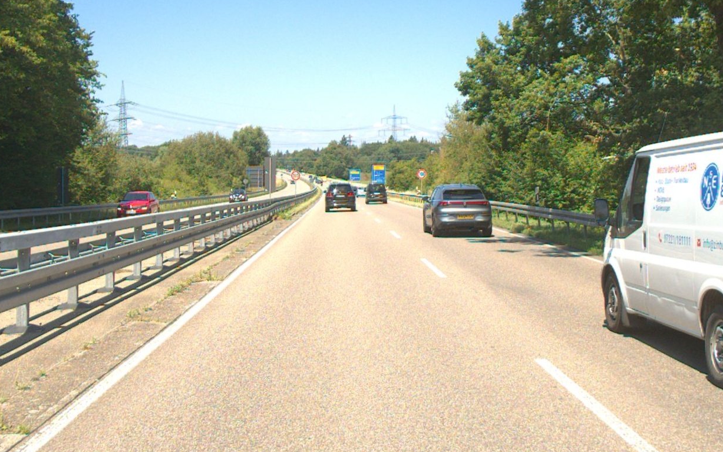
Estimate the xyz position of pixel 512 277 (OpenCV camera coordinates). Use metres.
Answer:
(2.56, 0.83, 16.15)

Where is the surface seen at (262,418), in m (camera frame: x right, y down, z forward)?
(-0.65, 1.21, 6.31)

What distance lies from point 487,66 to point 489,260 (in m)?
33.3

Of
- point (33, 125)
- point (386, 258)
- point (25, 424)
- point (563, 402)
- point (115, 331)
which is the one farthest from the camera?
point (33, 125)

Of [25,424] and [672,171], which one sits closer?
[25,424]

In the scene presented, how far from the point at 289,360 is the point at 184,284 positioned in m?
6.20

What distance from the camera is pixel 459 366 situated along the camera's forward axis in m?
8.15

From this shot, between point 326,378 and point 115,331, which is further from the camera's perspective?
point 115,331

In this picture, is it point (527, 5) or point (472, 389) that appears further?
point (527, 5)

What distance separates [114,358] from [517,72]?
4700cm

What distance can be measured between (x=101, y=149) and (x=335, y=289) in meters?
61.0

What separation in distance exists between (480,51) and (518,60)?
9.11 feet

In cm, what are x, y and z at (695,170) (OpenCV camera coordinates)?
(288, -46, 819)

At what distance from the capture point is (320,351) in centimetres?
884

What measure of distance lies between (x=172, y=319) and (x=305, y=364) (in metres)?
3.18

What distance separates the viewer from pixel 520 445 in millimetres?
5682

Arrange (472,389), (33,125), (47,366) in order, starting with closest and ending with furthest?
(472,389) < (47,366) < (33,125)

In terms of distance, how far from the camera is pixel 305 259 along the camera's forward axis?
19.8m

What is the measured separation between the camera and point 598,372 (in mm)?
7977

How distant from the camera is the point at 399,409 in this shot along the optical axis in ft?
21.6

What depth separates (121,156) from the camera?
74.7m

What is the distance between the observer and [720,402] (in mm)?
6891

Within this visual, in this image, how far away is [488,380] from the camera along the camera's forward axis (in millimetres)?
7488
